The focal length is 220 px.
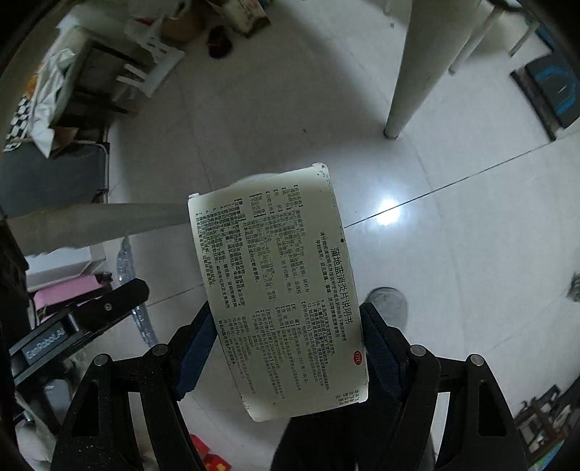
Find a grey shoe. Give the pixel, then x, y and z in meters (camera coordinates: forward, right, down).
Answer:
(388, 301), at (0.512, 0.246, 0.144)

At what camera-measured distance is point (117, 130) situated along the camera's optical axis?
73.4cm

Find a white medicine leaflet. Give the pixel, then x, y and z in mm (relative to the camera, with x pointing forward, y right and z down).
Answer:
[279,286], at (93, -4, 18)

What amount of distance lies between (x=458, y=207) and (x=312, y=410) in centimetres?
58.4

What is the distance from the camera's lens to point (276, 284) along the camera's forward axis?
0.306 feet

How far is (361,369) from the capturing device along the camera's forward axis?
9.4 cm

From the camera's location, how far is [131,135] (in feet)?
2.324

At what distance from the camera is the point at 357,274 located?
0.545 metres

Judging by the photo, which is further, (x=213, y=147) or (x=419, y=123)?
(x=213, y=147)

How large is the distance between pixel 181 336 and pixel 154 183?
2.617 ft

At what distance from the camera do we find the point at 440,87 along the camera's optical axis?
0.414 meters

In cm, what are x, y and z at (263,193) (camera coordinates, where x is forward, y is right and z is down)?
(9.4, -1.1, -2.1)

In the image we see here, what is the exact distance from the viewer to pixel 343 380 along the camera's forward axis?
0.094m

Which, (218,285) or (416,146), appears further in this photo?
(416,146)

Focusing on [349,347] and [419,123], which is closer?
[349,347]

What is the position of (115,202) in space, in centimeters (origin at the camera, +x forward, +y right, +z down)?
(77.0, -78.3, -18.6)

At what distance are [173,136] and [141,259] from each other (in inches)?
18.80

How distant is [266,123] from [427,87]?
0.446 metres

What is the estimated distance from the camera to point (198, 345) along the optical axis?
79 mm
